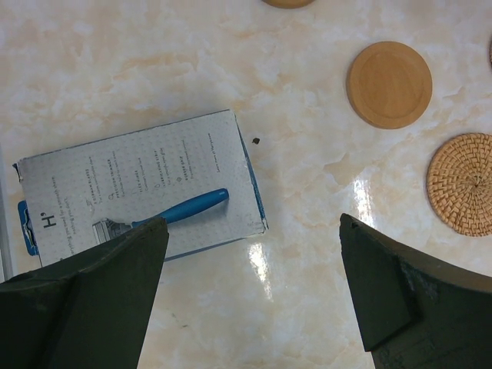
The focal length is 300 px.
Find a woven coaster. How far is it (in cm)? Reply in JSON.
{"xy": [460, 168], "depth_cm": 30.9}
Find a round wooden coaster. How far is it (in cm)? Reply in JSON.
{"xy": [388, 78], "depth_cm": 30.5}
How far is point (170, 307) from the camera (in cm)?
28.7
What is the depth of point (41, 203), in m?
0.25
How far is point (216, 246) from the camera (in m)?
0.27
